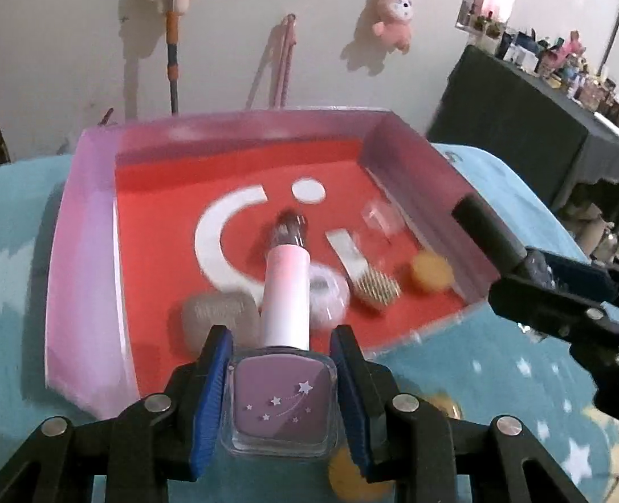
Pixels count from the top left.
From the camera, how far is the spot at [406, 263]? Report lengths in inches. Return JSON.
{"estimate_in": 11.8}
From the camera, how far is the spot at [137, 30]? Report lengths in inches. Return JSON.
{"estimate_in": 33.2}
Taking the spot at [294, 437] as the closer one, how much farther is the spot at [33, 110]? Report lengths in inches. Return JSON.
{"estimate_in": 30.8}
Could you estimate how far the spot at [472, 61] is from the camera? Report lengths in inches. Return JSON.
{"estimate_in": 46.9}
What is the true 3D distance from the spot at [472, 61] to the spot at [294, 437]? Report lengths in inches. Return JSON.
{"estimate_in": 60.6}
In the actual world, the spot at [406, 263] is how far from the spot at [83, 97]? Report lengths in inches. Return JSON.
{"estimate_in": 46.8}
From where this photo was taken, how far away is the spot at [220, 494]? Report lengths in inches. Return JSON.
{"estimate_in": 6.1}
